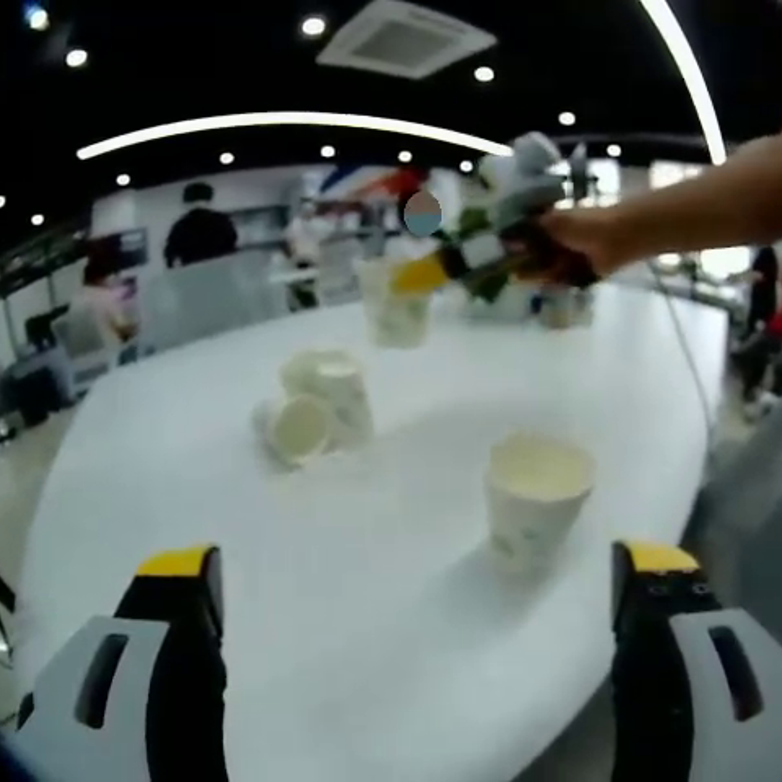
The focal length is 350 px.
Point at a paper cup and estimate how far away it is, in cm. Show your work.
Position in the image: (398, 318)
Edge pixels: (365, 308), (430, 296)
Size in the image = sqrt((430 - 365)**2 + (308 - 296)**2) = 66 px
Physical size ~ 6.0 cm
Depth = focal length * physical size / size in the image = 350 * 6.0 / 66 = 31.8 cm
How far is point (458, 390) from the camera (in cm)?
50.6
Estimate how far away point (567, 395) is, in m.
0.470
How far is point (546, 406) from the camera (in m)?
0.445
